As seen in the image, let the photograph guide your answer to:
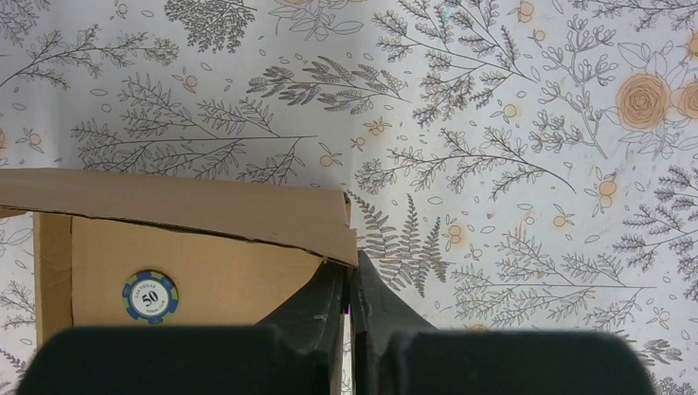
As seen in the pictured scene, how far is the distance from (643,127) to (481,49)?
0.133 metres

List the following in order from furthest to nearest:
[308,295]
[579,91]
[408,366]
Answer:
[579,91] → [308,295] → [408,366]

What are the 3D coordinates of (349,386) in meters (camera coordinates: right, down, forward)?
(0.000, 0.045, 0.095)

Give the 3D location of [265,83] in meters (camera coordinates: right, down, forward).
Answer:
(-0.058, -0.079, 0.286)

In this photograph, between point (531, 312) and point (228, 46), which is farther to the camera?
point (531, 312)

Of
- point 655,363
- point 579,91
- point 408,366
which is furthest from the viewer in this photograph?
point 655,363

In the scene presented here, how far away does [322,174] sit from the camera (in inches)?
11.52

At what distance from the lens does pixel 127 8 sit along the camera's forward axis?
0.278 meters

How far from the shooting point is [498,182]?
298 mm

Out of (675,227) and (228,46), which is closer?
(228,46)

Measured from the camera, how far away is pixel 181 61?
283mm

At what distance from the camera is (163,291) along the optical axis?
0.291 m

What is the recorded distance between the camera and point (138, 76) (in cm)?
28.3

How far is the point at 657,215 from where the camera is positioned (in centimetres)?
30.4

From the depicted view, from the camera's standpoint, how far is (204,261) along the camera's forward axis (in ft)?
0.949

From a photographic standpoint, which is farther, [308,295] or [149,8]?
[149,8]

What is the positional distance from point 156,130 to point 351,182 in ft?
0.464

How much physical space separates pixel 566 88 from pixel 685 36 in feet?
0.298

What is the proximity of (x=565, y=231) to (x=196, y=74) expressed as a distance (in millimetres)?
289

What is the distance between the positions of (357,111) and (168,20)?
14.2 cm

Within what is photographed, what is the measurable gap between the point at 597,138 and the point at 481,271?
0.418ft

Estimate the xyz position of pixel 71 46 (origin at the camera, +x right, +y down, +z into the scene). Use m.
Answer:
(-0.189, -0.103, 0.279)

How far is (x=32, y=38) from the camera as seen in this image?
278 mm
